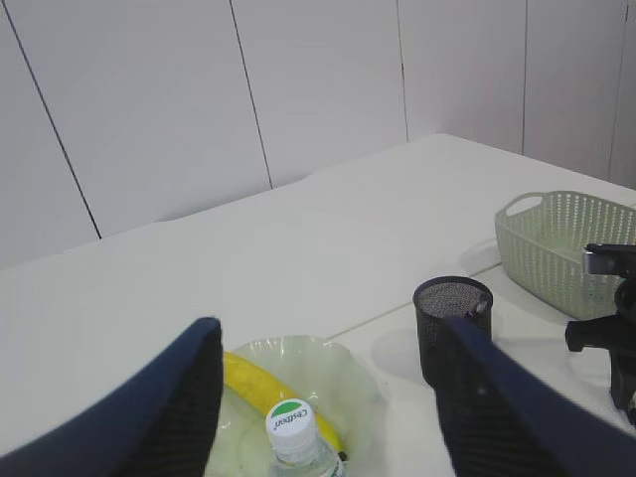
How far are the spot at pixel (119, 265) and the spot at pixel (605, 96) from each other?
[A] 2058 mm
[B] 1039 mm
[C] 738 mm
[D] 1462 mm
D

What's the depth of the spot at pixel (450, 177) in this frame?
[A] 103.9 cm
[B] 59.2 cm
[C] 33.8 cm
A

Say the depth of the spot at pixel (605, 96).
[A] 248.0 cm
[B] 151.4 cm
B

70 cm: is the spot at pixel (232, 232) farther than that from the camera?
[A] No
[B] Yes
B

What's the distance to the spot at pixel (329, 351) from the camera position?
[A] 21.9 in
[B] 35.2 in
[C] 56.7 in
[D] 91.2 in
A

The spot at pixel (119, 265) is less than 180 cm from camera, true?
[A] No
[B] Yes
B

